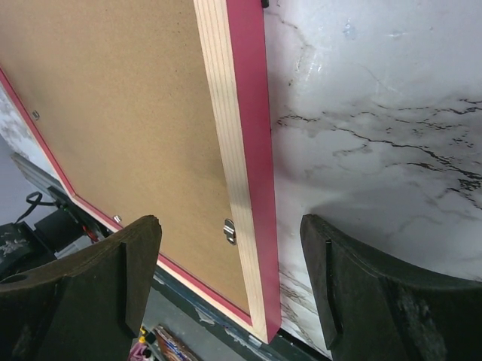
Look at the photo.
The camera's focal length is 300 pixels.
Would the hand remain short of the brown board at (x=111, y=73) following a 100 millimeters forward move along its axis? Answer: No.
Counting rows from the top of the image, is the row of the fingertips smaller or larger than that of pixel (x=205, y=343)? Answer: Smaller.
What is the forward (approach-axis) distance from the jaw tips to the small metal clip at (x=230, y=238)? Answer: ~13 millimeters.
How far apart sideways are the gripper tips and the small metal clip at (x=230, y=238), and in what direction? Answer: 2 millimeters to the left.
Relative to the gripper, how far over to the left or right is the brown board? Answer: 72 millimeters to the left.
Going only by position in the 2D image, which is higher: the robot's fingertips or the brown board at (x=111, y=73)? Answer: The brown board at (x=111, y=73).
